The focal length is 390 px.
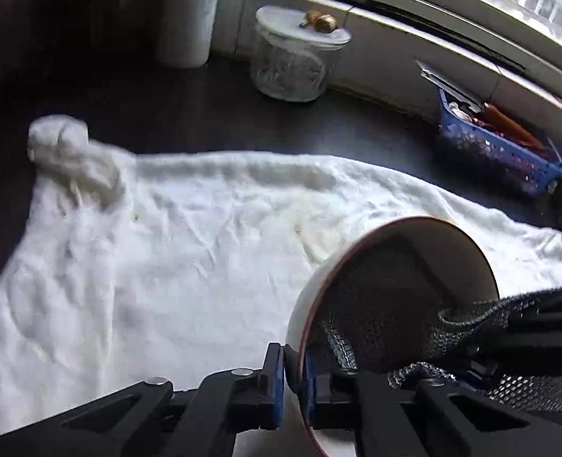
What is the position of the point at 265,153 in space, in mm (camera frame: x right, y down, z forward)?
(-13, -61, 318)

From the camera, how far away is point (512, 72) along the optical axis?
423 millimetres

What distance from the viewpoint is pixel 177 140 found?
1.092 feet

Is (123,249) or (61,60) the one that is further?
(61,60)

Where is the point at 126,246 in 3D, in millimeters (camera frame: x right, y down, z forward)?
(-97, 10, 233)

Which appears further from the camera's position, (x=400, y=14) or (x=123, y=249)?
(x=400, y=14)

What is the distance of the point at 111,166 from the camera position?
26.1cm

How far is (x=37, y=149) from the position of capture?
0.265 metres

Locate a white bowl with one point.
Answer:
(446,243)

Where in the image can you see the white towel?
(169, 243)

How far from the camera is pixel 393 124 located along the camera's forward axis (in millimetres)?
438

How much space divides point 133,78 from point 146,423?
0.422 m

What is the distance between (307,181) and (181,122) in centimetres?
13.7

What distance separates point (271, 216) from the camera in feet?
0.925

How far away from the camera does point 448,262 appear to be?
167mm

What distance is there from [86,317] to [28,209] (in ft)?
0.368

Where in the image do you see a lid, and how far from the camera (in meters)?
(282, 21), 0.379 meters

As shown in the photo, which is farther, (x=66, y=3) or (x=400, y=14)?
(x=400, y=14)

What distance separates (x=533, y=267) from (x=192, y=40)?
0.443m

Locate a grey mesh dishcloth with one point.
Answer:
(379, 297)

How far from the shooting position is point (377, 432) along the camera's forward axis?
6.8cm
